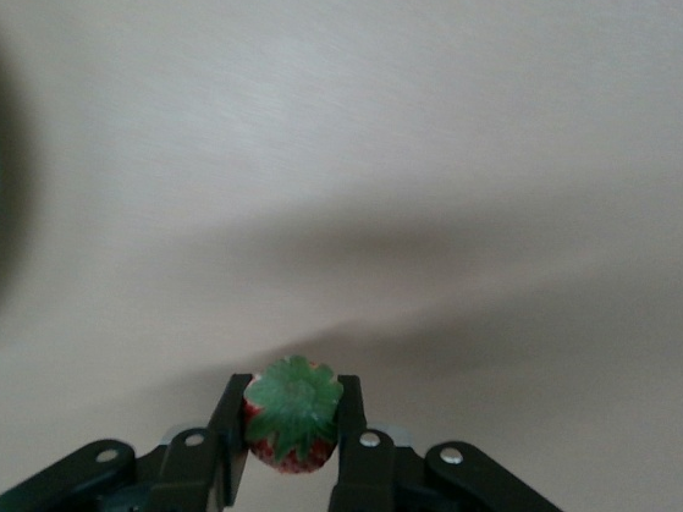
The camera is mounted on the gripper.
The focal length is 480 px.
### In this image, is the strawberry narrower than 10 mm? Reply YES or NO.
NO

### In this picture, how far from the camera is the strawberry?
About 128 mm

